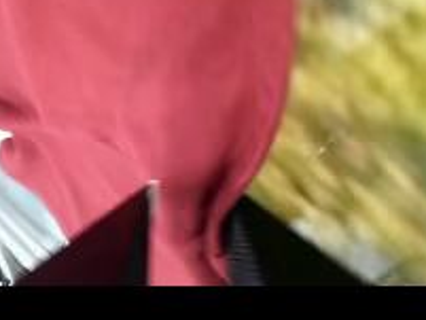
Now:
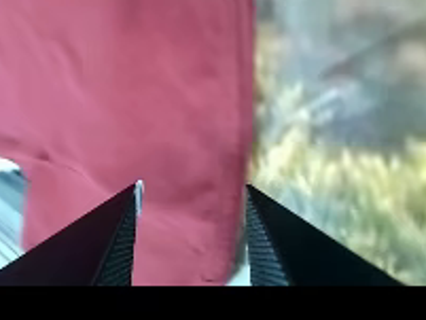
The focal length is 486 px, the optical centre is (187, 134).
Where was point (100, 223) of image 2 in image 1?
on the gripper
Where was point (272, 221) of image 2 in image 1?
on the gripper
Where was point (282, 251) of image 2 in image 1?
on the gripper
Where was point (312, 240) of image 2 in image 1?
on the gripper
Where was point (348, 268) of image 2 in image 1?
on the gripper
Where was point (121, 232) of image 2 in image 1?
on the gripper
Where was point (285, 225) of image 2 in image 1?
on the gripper
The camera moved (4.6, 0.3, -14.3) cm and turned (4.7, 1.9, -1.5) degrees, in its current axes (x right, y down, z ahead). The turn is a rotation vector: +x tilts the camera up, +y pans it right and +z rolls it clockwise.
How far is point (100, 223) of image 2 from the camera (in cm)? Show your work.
Match in image 1: it moves with the camera, so can't triangulate
Estimated depth: about 13.2 cm
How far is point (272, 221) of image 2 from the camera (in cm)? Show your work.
Match in image 1: it moves with the camera, so can't triangulate
Estimated depth: about 14.0 cm
